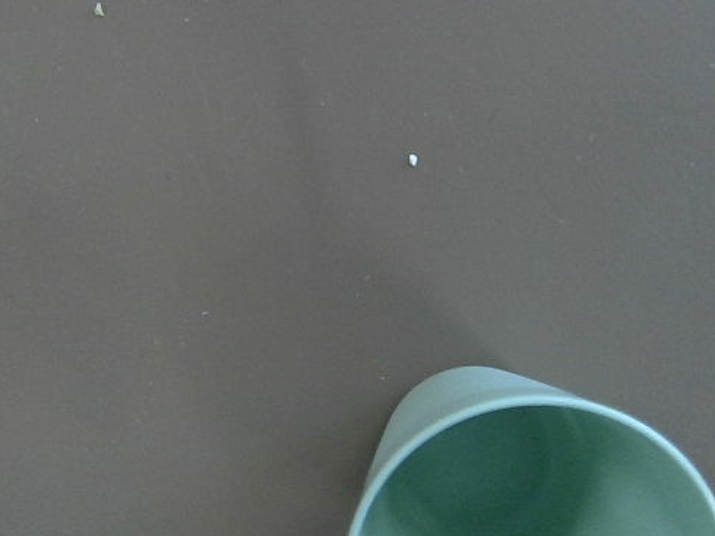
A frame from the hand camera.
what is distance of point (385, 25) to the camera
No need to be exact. 8 in
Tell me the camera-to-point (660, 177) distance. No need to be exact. 8 in
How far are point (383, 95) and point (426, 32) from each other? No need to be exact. 1 in
